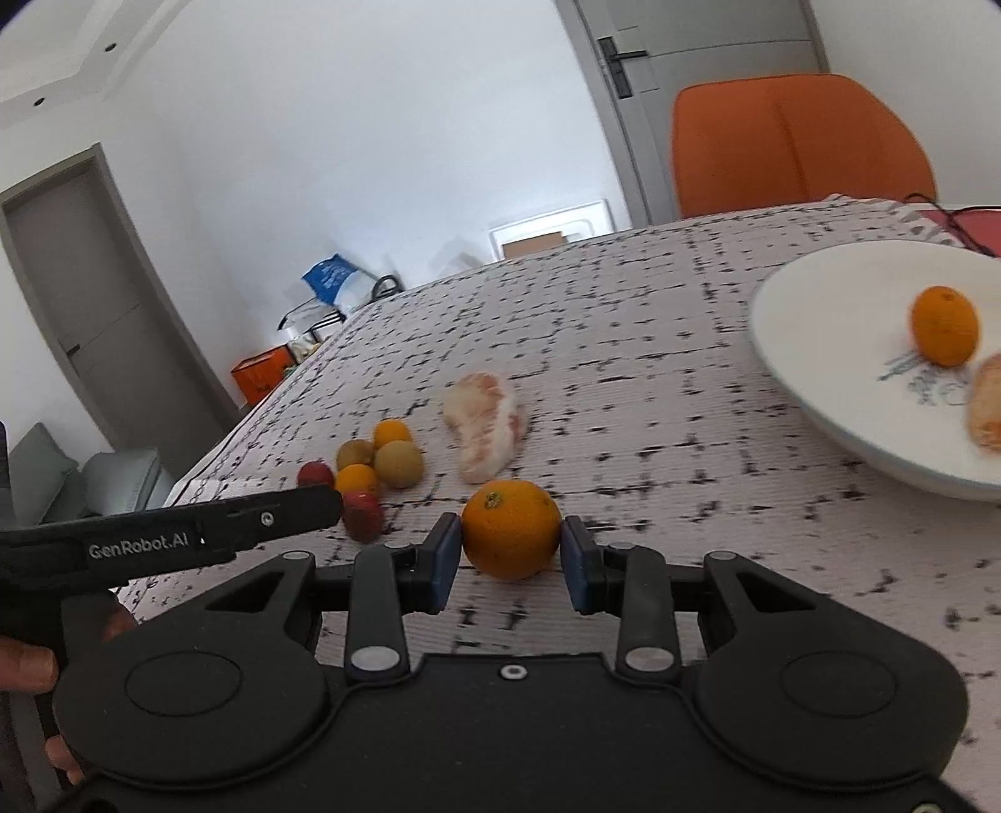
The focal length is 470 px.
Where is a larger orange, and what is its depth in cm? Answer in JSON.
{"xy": [508, 520], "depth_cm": 13.9}
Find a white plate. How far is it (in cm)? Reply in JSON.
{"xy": [832, 317], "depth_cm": 20.9}
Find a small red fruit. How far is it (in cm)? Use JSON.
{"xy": [363, 512], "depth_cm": 21.7}
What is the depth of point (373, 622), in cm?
6.6
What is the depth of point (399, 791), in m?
0.035
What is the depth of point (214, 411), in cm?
245.9
